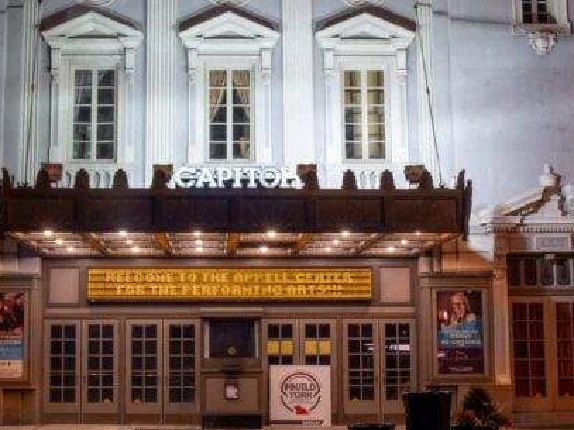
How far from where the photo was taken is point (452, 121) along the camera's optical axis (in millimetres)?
20364

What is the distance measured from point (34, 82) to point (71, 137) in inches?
52.8

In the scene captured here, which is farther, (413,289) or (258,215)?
(413,289)

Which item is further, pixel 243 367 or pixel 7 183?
pixel 243 367

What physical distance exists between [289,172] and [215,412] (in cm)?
501

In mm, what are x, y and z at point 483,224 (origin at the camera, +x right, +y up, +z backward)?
(3943, -200, -19908)

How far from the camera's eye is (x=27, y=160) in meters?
19.6

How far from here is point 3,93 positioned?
19.7 m

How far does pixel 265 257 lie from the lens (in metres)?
19.8

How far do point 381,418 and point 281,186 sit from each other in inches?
210

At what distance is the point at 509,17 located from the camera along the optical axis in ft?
68.1

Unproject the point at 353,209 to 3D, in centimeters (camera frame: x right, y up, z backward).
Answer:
(112, 10, -1670)

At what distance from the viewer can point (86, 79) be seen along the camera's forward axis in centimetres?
2016

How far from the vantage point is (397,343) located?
65.8ft

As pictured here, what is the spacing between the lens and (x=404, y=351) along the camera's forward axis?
789 inches

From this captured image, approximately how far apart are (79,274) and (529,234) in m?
9.15

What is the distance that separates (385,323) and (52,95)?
27.1 feet

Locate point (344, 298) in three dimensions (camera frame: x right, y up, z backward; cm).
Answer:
(117, -169, -1988)

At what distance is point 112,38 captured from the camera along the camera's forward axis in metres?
20.1

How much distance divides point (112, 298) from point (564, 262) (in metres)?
9.36
